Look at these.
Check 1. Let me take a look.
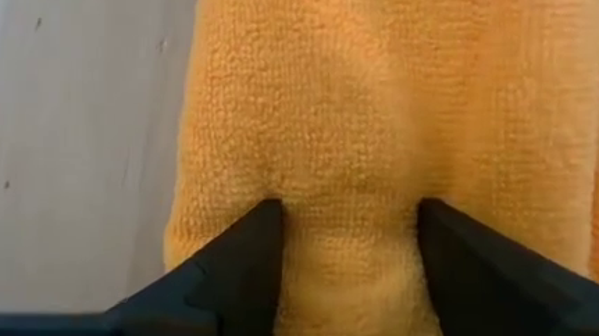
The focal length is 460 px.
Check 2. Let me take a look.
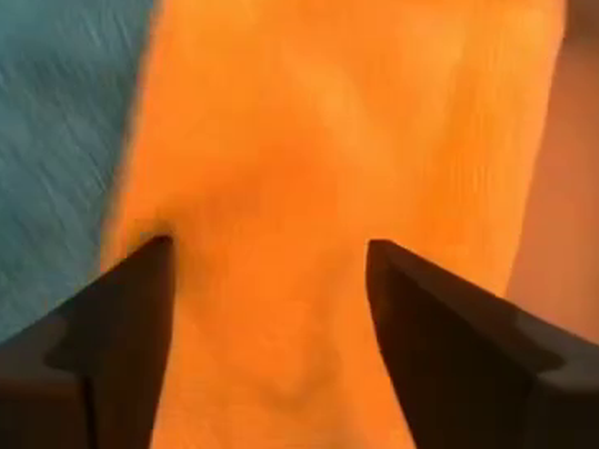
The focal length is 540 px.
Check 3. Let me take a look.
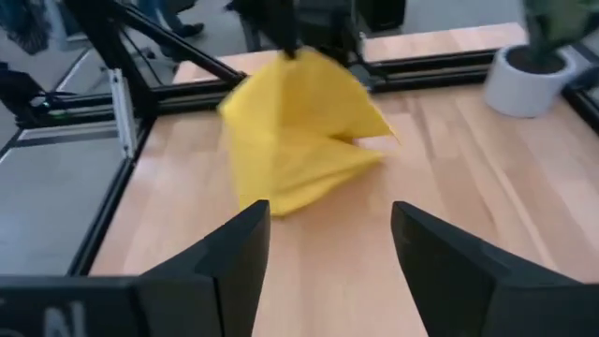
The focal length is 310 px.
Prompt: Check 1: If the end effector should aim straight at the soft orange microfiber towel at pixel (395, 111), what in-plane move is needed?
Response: 1.0 cm right and 2.9 cm up

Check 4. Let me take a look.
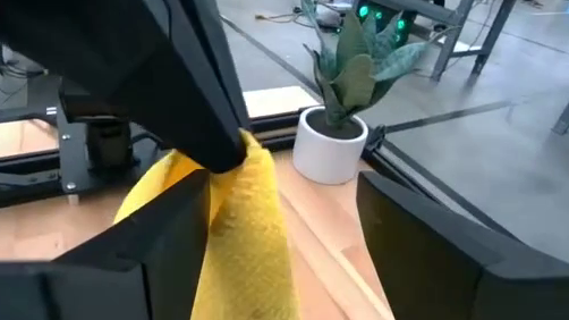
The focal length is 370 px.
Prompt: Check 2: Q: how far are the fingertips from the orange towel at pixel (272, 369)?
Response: 2.1 cm

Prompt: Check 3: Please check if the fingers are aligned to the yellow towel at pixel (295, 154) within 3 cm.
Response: No

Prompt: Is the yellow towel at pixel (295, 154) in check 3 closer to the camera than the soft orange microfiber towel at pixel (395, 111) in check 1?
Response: No

